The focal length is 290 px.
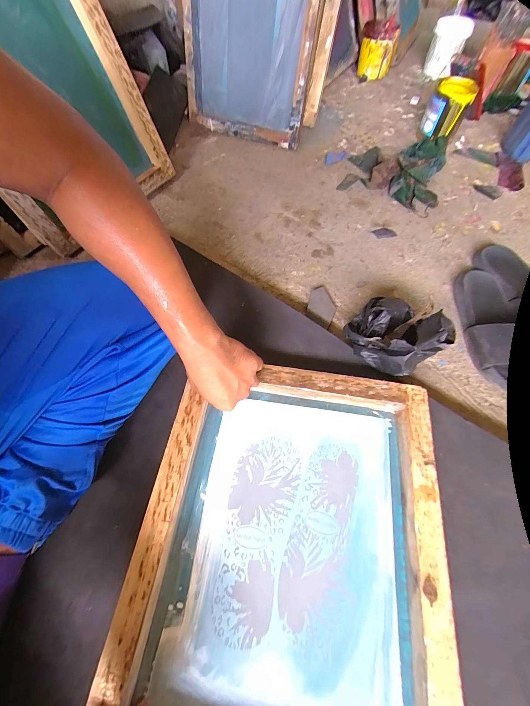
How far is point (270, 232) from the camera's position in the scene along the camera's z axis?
71.8cm

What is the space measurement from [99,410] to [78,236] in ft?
0.74

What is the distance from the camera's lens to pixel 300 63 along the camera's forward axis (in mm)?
745

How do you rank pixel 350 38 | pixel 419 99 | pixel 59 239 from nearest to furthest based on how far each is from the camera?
1. pixel 59 239
2. pixel 419 99
3. pixel 350 38

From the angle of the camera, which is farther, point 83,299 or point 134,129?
point 134,129

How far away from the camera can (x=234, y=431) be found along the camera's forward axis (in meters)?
0.47

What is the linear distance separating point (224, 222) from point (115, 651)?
2.572 feet

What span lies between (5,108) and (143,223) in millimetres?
121

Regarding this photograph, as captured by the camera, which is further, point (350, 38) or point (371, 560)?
point (350, 38)

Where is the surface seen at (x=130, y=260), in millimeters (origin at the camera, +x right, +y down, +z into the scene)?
(-144, -99, 310)

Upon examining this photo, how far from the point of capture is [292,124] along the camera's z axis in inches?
32.06

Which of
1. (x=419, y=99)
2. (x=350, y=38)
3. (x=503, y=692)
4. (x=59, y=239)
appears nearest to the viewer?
(x=503, y=692)

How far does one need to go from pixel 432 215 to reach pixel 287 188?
1.249 feet

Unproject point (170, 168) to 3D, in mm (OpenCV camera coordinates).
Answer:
(-249, -486, 766)

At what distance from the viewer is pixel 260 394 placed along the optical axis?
19.52 inches

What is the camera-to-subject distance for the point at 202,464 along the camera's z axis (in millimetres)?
440

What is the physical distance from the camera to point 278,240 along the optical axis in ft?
2.32

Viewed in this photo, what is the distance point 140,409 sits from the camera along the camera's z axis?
47.8 cm

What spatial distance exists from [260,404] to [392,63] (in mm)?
1312

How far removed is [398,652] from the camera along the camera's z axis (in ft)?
1.12

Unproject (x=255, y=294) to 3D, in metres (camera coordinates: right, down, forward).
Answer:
(-0.019, -0.117, 0.581)

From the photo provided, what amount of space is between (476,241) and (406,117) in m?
0.52
